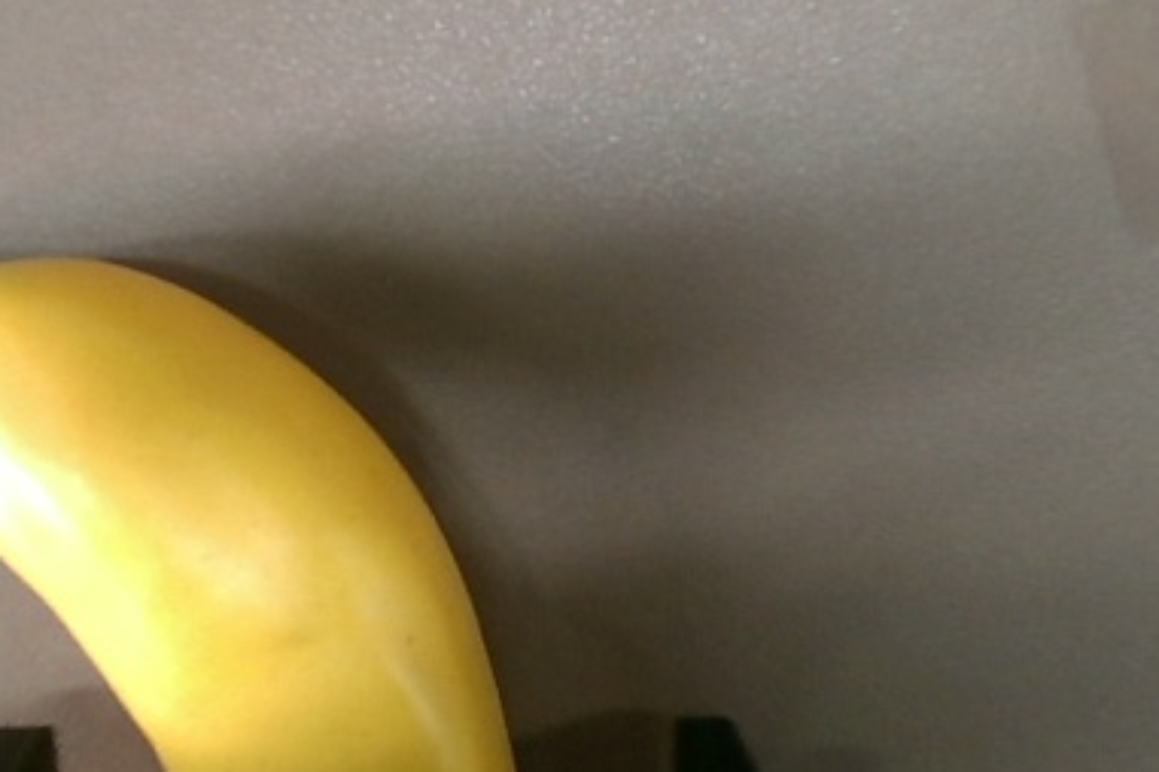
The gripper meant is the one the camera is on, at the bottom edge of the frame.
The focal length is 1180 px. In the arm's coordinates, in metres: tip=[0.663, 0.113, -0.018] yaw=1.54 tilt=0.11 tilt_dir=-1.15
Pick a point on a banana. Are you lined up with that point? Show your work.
Banana: at (254, 609)
Spot straight below the gripper: (370, 759)
Offset right in the picture ≈ -0.005 m
Offset up in the picture ≈ 0.037 m
Picture right, in the arm's axes = (cos(yaw), sin(yaw)) = (cos(1.54), sin(1.54)) = (0.031, 1.000)
Picture up, in the arm's axes = (-sin(yaw), cos(yaw)) = (-1.000, 0.031)
Move = offset right × picture right + offset up × picture up = -0.005 × (0.031, 1.000) + 0.037 × (-1.000, 0.031) = (-0.037, -0.004) m
Goal = tip + move = (0.663, 0.113) + (-0.037, -0.004) = (0.626, 0.109) m
Distance to move = √((-0.037)² + (-0.004)²) = 0.037 m
Lined up (within 0.02 m)? 0.037 ≥ 0.02, so no
